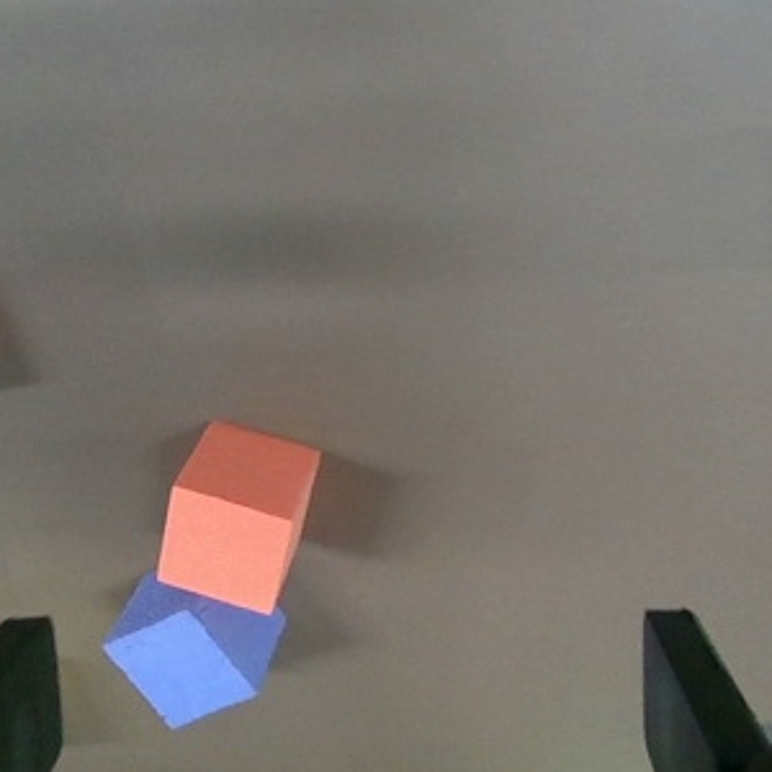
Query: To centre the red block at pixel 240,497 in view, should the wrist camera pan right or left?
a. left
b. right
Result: a
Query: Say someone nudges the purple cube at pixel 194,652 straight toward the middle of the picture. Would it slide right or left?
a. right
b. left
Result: a
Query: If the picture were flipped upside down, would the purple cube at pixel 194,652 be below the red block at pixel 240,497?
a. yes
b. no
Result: b
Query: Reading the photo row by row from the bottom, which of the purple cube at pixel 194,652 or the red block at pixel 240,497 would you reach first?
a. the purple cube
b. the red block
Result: a
